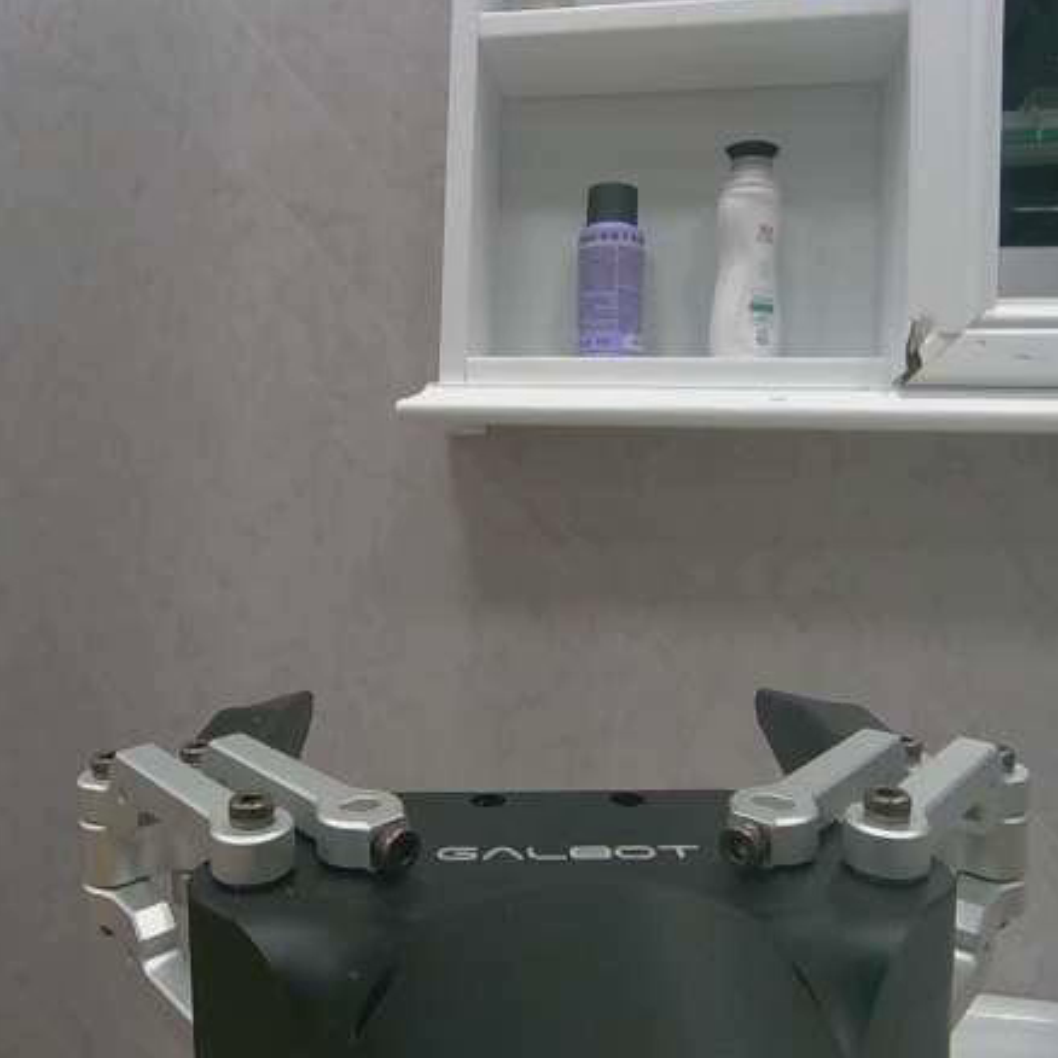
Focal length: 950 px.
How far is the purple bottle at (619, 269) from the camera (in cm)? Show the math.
Actual span ~ 4.2 cm
Opposite edges: (578, 269), (643, 269)
Span in the image = 643 - 578 = 65 px
Distance from the camera = focal length * actual span / span in the image = 950 * 4.2 / 65 = 61.4 cm
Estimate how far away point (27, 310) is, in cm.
77.6
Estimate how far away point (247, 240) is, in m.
0.737
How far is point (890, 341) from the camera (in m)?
0.577
